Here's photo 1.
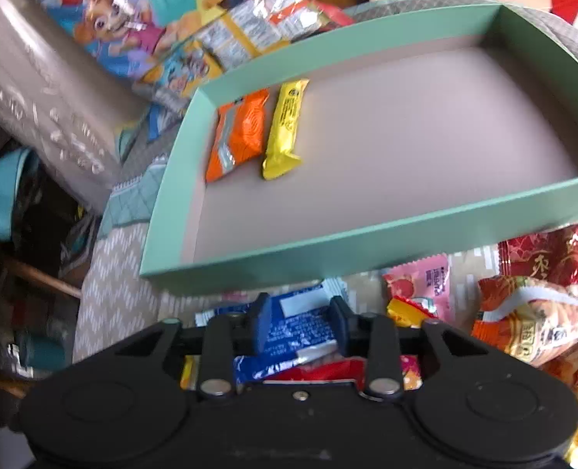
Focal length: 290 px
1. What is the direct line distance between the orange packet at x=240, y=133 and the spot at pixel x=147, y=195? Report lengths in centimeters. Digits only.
16.6
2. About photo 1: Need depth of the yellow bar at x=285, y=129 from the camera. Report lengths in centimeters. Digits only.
25.2
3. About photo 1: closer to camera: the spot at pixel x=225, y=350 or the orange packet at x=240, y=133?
spot at pixel x=225, y=350
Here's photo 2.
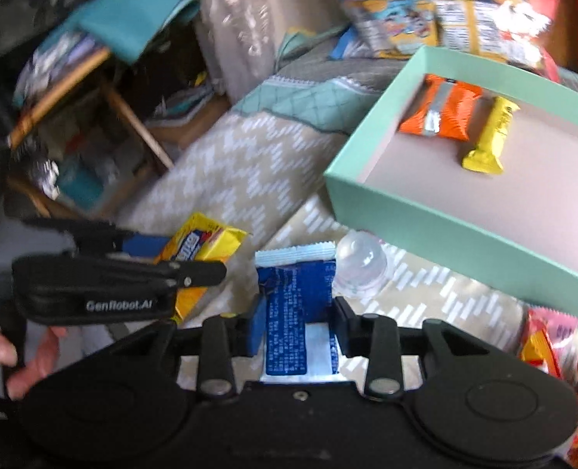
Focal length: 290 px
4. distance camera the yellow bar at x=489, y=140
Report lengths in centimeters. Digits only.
21.0
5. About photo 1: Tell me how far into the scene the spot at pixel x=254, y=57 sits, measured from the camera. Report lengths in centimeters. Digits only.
34.2
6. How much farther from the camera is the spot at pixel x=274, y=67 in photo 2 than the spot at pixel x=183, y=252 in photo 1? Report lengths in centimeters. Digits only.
30.7
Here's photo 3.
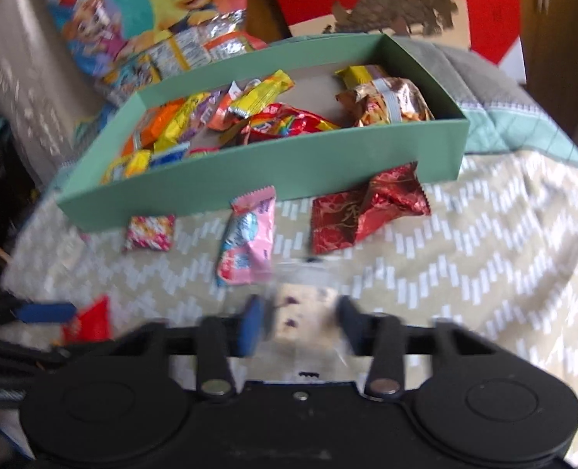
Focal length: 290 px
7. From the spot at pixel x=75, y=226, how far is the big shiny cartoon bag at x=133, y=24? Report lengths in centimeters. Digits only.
37.4
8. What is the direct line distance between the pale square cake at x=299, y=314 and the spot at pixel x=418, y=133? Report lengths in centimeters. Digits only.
14.0
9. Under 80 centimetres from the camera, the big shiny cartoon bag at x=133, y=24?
Yep
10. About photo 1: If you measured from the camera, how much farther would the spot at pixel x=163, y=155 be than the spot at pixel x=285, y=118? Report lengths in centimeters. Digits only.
11.0
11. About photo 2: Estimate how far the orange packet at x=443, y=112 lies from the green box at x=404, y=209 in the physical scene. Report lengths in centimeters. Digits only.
15.2
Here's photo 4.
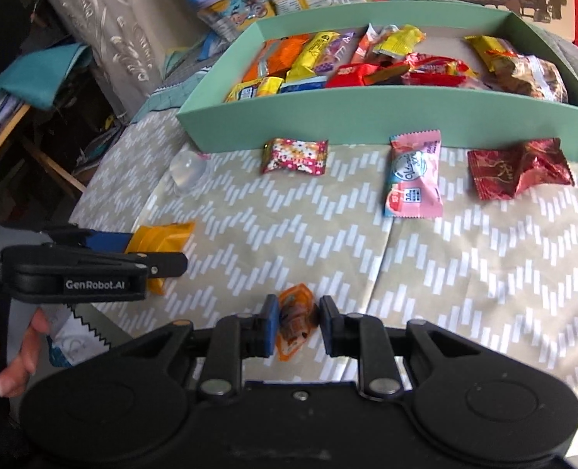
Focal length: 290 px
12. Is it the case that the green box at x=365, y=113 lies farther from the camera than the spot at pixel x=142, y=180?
Nope
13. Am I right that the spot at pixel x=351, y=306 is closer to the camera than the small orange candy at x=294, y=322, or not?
Nope
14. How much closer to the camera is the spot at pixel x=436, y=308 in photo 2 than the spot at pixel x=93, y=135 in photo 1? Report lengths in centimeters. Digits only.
31.2
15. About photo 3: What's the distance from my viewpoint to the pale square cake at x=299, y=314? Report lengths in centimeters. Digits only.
12.3
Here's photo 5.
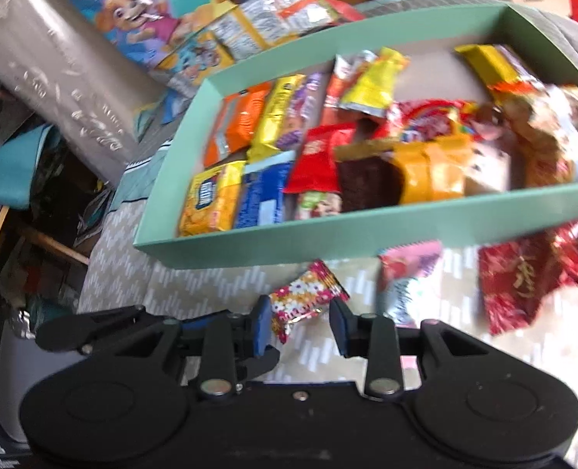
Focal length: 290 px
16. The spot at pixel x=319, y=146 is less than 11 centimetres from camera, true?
Nope
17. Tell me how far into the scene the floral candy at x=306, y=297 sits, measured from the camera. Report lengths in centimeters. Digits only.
18.3
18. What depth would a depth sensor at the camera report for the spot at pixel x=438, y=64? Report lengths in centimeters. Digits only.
22.9
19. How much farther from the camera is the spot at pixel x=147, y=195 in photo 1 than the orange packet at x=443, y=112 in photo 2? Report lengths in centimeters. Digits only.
10.7
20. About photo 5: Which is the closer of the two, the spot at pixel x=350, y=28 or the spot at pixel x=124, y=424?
spot at pixel x=124, y=424
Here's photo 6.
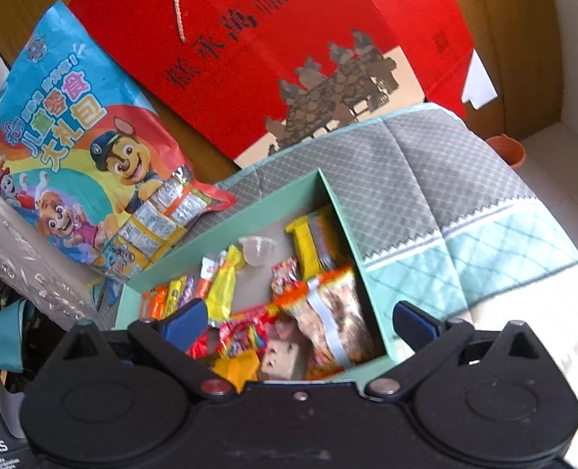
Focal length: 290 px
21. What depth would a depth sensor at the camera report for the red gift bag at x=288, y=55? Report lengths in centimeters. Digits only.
37.2
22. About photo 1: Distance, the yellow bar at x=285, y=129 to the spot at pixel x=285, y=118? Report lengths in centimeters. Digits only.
1.5
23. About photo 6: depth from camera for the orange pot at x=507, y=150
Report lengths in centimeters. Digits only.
73.1
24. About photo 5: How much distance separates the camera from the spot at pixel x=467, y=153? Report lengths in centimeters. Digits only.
14.0
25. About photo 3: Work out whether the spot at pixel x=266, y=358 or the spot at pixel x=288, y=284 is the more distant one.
spot at pixel x=266, y=358
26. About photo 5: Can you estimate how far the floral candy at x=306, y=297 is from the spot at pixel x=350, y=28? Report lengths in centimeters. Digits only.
27.2
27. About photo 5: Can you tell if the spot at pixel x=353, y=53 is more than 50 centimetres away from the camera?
Nope
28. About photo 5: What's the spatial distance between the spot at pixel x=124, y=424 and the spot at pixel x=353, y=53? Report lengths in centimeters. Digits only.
34.8
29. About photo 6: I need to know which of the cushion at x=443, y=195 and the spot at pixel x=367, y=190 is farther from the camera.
spot at pixel x=367, y=190
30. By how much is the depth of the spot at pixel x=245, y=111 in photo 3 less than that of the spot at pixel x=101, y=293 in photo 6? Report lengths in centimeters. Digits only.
35.9
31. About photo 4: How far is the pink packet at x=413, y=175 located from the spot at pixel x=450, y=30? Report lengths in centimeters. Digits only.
28.6
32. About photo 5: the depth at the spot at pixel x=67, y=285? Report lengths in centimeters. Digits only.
136.7
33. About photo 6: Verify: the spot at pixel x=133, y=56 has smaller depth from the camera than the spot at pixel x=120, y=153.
Yep
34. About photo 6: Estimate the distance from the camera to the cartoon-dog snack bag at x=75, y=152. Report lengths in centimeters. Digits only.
39.3
